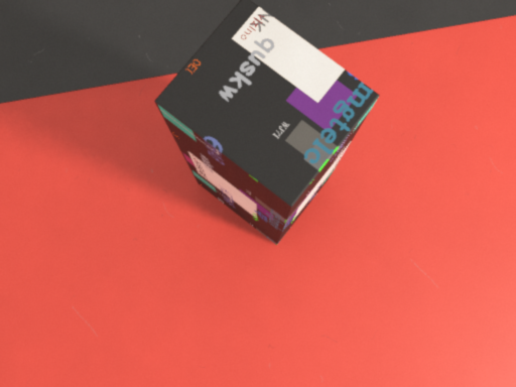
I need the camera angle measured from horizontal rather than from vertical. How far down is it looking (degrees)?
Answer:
80
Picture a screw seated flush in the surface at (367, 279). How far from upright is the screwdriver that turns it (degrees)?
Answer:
0
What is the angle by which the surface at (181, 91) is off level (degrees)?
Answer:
0
